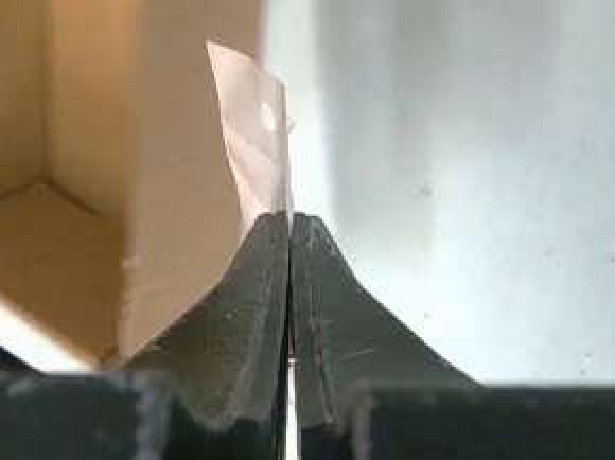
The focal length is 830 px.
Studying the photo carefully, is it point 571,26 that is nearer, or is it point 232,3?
point 571,26

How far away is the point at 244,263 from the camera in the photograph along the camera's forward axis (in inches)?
4.67

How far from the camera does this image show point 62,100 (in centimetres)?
27.6

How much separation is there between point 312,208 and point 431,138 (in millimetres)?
44

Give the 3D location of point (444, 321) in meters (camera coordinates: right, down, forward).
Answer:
(0.034, 0.022, 0.212)

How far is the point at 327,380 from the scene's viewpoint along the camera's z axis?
8.0 cm

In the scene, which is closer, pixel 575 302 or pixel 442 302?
pixel 575 302

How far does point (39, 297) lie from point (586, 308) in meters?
0.149

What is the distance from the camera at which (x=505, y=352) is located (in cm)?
20.4

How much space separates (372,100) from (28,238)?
127 millimetres

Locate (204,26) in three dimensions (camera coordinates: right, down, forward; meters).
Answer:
(-0.024, -0.048, 0.191)

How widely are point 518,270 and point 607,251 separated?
2.2 centimetres

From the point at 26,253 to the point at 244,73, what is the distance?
0.447 feet

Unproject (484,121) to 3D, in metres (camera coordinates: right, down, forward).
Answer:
(0.040, -0.024, 0.185)

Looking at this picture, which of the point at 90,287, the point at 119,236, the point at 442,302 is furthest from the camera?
the point at 119,236

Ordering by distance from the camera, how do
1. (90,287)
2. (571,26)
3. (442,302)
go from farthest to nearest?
(90,287), (442,302), (571,26)

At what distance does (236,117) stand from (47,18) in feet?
0.459

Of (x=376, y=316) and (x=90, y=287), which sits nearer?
(x=376, y=316)

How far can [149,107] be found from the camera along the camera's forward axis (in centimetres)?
18.4

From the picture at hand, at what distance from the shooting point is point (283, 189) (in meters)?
0.151

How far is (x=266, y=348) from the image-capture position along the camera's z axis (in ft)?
0.292

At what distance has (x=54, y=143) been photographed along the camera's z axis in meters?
0.286

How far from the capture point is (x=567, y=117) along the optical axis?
173 mm
